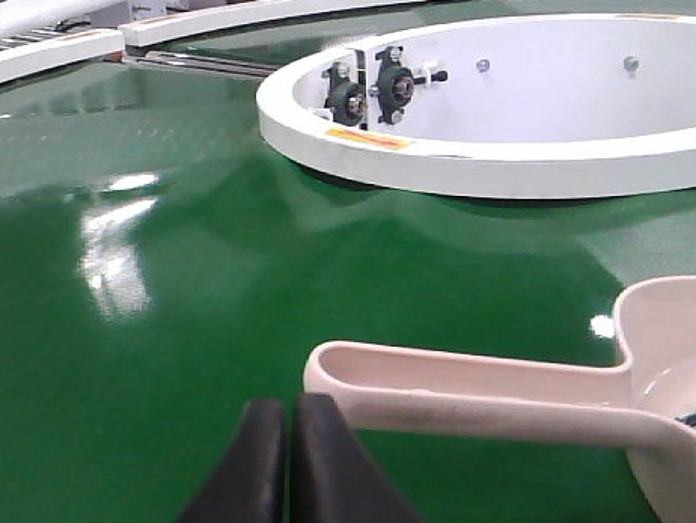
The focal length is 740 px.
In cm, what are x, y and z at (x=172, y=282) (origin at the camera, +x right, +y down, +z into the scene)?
(-12.2, 1.5, 50.9)

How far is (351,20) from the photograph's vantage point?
148.9 cm

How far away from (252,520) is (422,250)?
0.46m

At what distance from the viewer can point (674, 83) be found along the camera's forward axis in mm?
1025

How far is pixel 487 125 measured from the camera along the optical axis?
1.15 metres

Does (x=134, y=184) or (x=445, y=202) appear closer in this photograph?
(x=445, y=202)

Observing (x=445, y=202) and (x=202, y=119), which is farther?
(x=202, y=119)

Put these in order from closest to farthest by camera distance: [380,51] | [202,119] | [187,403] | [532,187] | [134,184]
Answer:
[187,403] < [532,187] < [134,184] < [202,119] < [380,51]

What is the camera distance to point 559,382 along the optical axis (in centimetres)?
27.0

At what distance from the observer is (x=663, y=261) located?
497 millimetres

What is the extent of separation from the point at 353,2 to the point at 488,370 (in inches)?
56.53

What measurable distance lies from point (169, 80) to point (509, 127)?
516 mm

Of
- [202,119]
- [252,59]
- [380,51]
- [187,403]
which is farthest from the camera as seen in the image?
[252,59]

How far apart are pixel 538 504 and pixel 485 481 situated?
0.02 m

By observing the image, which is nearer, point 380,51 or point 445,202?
point 445,202

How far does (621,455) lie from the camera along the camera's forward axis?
33.5 cm

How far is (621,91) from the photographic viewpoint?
1.08 m

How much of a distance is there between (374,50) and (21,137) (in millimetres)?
476

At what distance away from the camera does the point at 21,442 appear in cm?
36.3

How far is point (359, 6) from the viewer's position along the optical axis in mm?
1578

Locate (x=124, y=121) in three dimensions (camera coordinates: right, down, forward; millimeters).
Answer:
(-275, -172, 896)

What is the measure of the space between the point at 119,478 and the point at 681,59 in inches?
36.64

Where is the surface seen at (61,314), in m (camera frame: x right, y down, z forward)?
(-0.188, 0.035, 0.476)
